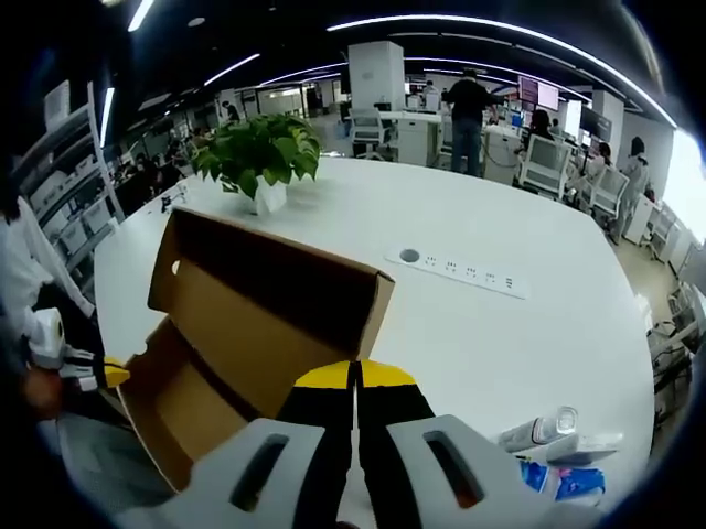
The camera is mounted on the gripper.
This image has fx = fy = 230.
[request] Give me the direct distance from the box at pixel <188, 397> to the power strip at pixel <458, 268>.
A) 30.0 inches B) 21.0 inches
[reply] B)
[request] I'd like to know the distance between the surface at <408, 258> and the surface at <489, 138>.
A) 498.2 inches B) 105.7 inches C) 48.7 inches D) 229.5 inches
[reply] B)
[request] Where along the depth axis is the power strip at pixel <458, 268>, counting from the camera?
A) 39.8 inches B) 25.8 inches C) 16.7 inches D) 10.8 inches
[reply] C)
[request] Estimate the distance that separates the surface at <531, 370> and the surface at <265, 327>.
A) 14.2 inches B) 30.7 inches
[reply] A)
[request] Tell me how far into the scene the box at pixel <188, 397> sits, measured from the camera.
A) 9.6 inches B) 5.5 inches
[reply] A)
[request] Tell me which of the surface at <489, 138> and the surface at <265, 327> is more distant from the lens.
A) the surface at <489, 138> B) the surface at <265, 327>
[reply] A)
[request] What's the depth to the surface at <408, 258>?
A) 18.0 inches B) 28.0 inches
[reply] A)
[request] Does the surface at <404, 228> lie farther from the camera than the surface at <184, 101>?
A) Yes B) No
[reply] B)
